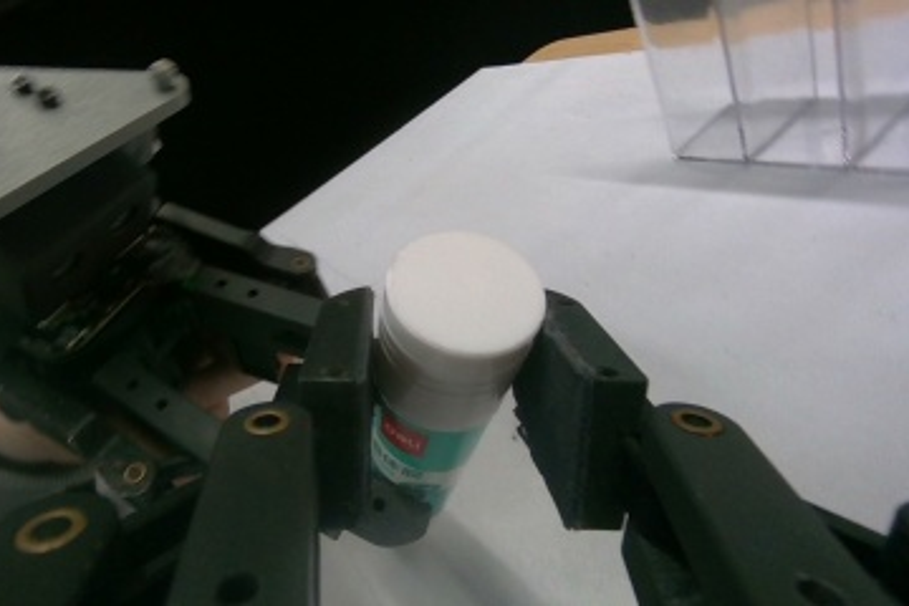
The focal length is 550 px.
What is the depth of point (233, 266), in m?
0.17
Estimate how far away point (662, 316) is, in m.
0.22
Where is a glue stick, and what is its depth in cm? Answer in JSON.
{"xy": [460, 321], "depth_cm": 8.4}
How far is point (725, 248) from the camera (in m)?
0.23
